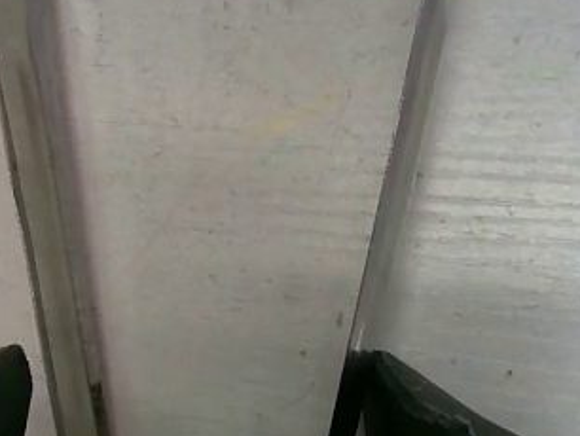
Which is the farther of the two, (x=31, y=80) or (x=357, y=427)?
(x=31, y=80)

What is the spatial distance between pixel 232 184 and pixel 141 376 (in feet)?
0.157

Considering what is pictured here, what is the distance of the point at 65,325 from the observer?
0.557 ft

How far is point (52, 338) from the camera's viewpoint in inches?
6.70

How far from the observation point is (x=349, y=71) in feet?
0.528

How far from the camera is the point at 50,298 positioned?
171 mm

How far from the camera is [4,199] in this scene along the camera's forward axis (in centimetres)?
17.7

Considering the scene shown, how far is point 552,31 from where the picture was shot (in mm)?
153

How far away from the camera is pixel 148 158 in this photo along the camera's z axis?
169 millimetres

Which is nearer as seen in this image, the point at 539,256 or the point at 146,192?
the point at 539,256

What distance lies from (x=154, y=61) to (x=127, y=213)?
3.5 centimetres

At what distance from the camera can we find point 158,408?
162mm

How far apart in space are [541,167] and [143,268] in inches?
3.39

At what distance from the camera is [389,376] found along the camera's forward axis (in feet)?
0.434

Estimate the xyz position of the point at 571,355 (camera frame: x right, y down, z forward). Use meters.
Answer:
(0.054, 0.026, 0.145)

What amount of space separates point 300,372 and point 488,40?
0.077 m

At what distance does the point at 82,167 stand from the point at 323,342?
0.069 m

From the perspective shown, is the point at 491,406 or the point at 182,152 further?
the point at 182,152

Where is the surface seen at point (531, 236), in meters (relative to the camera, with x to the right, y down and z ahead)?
(0.047, 0.004, 0.149)

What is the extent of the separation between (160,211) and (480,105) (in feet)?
0.234

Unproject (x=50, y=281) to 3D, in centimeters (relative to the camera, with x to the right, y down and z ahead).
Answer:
(-5.7, 1.5, 17.2)
